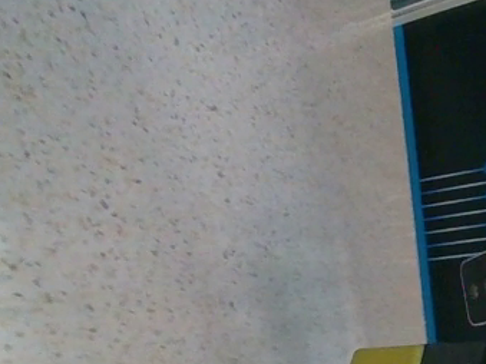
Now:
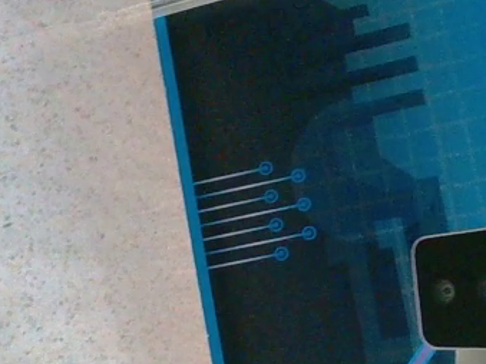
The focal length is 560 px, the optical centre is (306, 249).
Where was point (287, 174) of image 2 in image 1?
out of view
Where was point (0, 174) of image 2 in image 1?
[283, 174]
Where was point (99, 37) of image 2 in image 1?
[352, 53]
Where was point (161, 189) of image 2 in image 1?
[393, 186]
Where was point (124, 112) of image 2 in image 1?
[367, 117]
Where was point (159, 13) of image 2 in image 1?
[399, 22]
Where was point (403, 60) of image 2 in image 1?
out of view
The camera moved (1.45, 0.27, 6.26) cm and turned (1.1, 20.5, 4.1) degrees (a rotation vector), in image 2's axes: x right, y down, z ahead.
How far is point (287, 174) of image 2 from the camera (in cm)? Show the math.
In image 1: out of view, so can't triangulate
Estimated depth: about 70.6 cm
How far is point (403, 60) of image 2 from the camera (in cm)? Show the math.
In image 1: out of view, so can't triangulate
Estimated depth: about 69.0 cm
